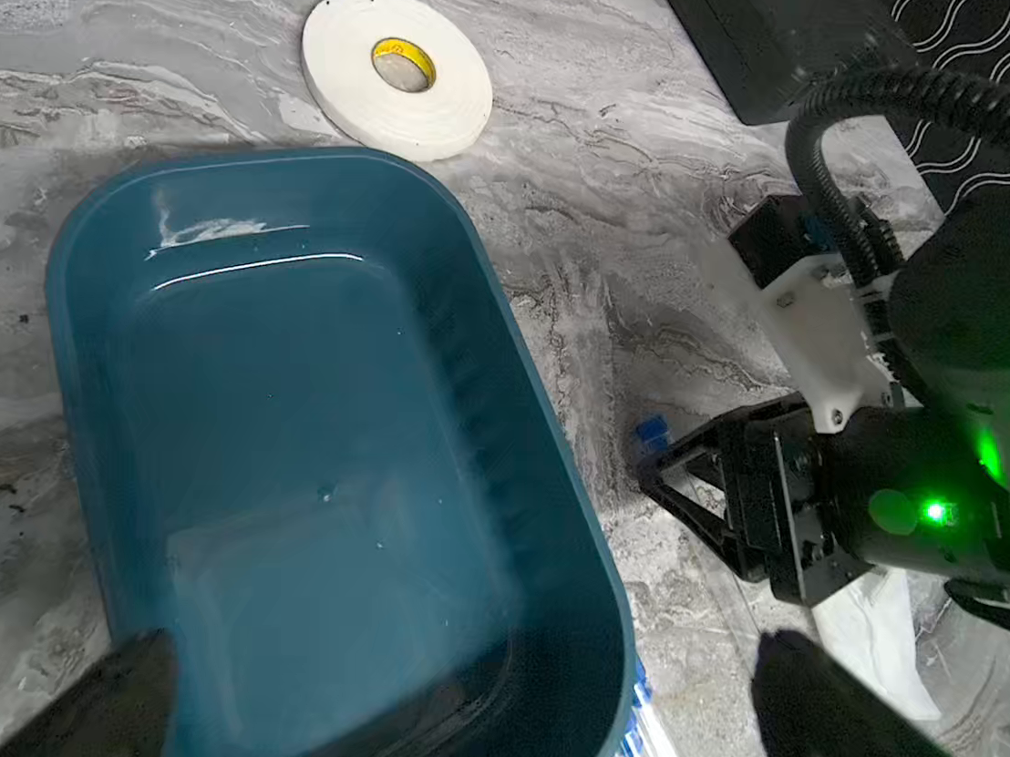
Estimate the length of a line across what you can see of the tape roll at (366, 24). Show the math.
Actual span ≈ 11.8 cm
Edge pixels: (302, 41), (490, 106)
Apparent span = sqrt((490 - 302)^2 + (106 - 41)^2) = 199 px
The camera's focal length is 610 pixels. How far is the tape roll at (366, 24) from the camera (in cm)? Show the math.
Distance from the camera = focal length * actual span / apparent span = 610 * 11.8 / 199 = 36.2 cm
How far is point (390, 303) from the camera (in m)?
0.315
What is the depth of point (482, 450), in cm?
29.1
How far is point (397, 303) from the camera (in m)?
0.316
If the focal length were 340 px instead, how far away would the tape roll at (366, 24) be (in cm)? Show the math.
Distance from the camera = focal length * actual span / apparent span = 340 * 11.8 / 199 = 20.2 cm
